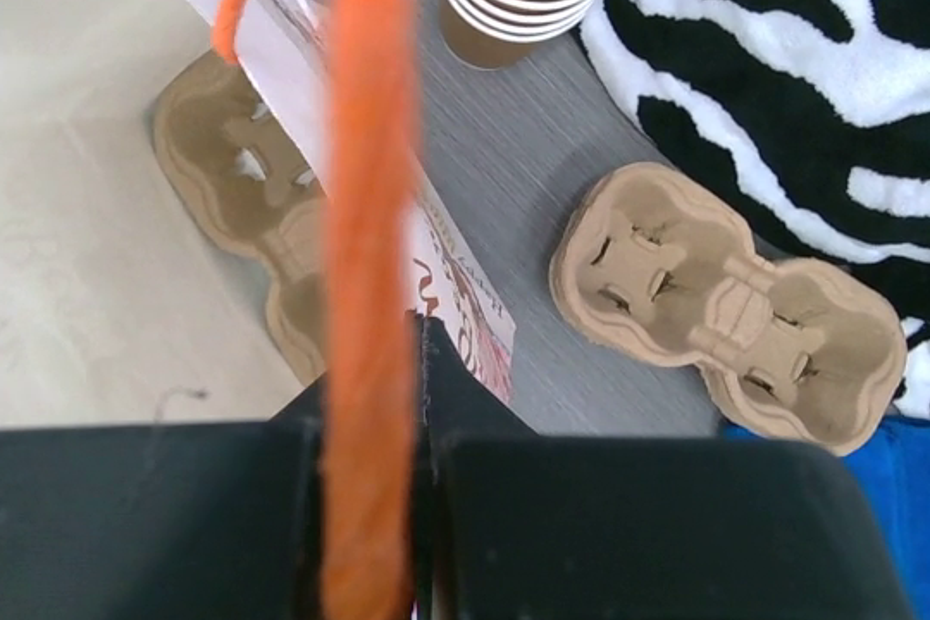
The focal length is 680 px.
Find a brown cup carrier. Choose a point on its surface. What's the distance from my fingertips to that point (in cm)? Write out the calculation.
Where the fingertips would meet: pixel (406, 330), depth ≈ 14.9 cm
Brown cup carrier: pixel (660, 274), depth ≈ 42.3 cm
Forward = object depth - fingertip depth = 42.3 - 14.9 = 27.4 cm
Right of the fingertips ≈ 15.4 cm
Down from the fingertips ≈ -0.2 cm
Distance = sqrt(forward^2 + right^2 + down^2) = sqrt(27.4^2 + 15.4^2 + (-0.2)^2) = 31.4 cm
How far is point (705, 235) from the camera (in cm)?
39.6
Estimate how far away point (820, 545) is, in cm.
3.1
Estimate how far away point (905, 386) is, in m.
0.441
